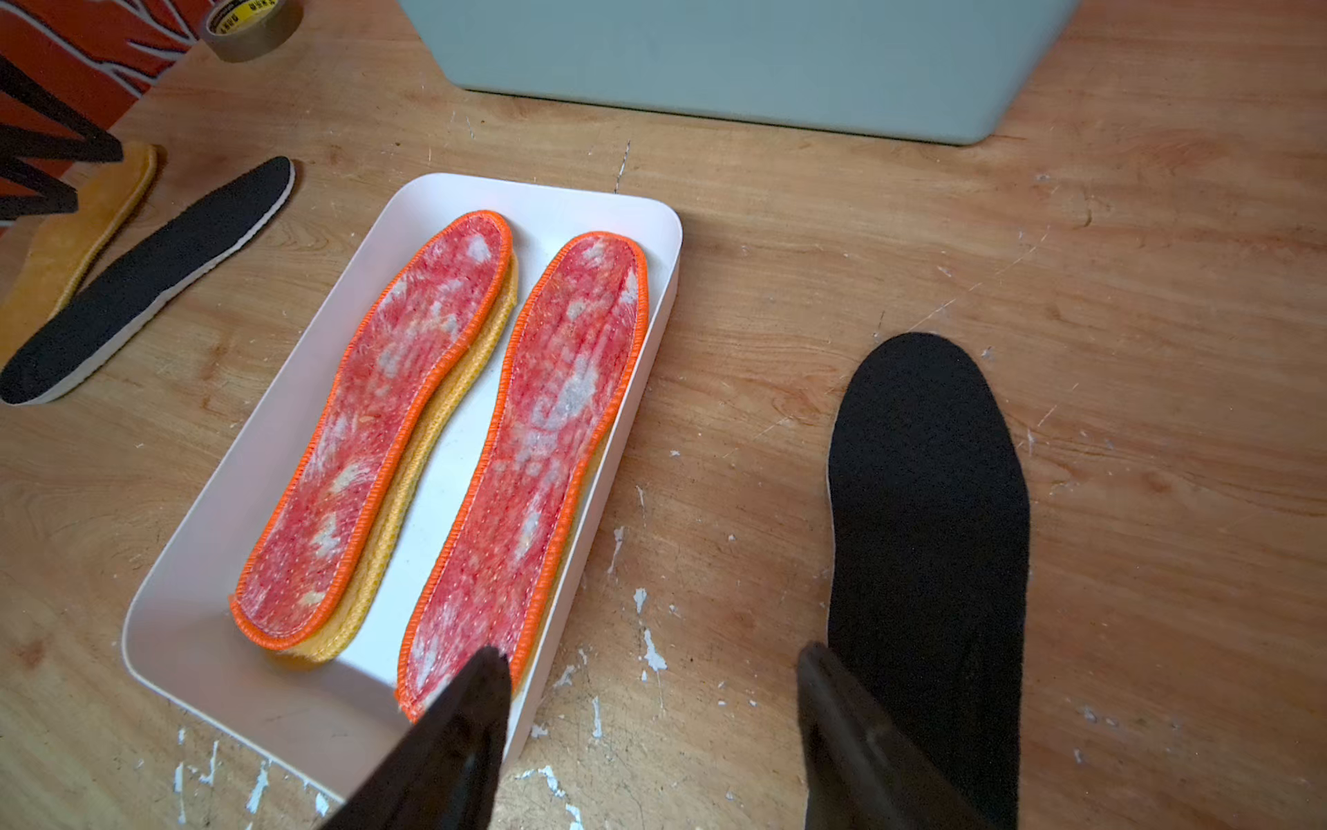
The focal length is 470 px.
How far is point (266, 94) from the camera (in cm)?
44.0
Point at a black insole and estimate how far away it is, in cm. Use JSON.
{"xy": [928, 491], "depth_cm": 20.7}
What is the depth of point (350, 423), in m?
0.249
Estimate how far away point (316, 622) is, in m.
0.212
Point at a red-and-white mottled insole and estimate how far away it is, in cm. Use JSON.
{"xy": [421, 324], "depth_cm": 26.7}
